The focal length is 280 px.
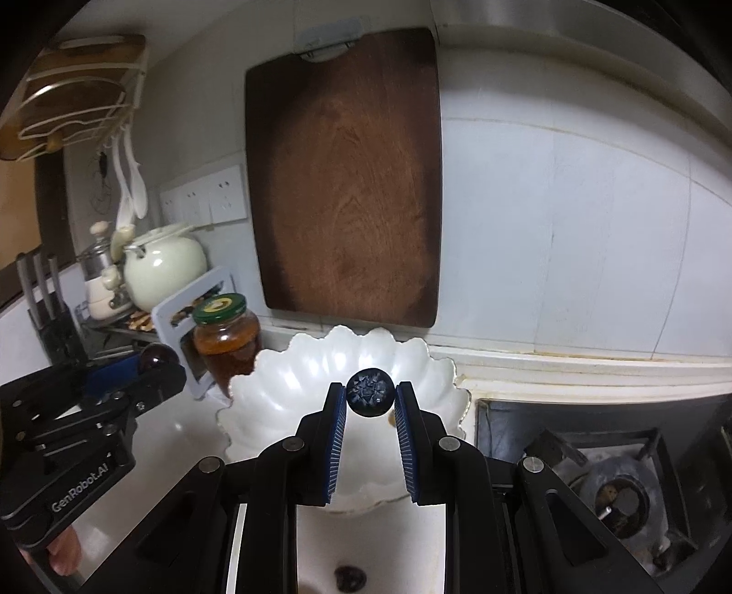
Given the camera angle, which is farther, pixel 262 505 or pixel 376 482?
pixel 376 482

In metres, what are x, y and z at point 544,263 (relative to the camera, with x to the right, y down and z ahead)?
(0.227, -0.066, 0.313)

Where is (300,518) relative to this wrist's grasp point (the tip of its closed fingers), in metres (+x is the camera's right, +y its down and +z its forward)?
(-0.072, 0.174, 0.099)

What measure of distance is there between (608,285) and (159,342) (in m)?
0.641

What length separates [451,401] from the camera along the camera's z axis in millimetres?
309

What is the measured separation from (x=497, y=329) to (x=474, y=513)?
1.200ft

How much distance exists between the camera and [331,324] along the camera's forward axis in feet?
1.511

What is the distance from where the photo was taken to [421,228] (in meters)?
0.313

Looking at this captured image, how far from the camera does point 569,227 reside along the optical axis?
27.9cm

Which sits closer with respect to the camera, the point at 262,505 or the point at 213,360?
the point at 262,505

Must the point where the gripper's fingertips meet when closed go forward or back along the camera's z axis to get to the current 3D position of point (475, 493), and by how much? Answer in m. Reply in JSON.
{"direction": "back", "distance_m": 0.074}

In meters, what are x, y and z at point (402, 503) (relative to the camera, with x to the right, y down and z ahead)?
(0.034, 0.195, 0.243)

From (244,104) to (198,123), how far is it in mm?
140

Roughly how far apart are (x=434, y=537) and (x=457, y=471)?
0.738 ft

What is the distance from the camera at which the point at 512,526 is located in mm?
54

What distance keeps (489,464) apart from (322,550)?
0.235 m

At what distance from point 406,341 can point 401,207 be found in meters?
0.186

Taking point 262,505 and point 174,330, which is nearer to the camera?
point 262,505

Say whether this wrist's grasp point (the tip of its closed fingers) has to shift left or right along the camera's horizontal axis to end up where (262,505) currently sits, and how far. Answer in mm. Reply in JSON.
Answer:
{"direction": "left", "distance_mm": 26}

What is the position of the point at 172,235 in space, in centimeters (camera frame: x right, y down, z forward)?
(-30.5, -12.3, 34.8)

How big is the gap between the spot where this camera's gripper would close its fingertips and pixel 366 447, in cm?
21.3

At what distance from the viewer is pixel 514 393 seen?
36.7 cm

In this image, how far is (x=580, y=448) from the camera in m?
0.213

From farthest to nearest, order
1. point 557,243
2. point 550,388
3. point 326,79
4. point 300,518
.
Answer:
1. point 550,388
2. point 557,243
3. point 326,79
4. point 300,518

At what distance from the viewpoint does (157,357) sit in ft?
0.413

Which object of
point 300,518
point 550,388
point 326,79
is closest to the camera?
point 300,518

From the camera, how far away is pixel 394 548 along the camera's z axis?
0.198 meters
